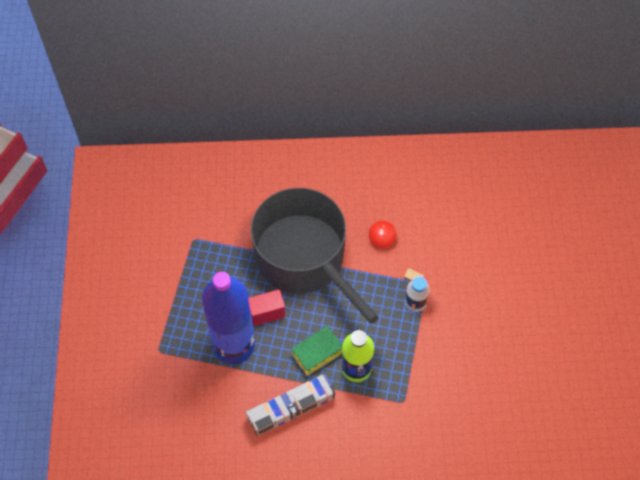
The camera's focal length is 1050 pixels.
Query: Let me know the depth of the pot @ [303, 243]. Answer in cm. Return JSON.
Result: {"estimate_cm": 230}
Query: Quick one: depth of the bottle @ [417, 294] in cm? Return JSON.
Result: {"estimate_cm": 216}
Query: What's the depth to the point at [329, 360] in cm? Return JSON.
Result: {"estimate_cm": 216}
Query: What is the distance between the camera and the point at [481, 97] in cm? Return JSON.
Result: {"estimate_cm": 243}
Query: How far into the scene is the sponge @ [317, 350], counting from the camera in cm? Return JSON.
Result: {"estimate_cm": 215}
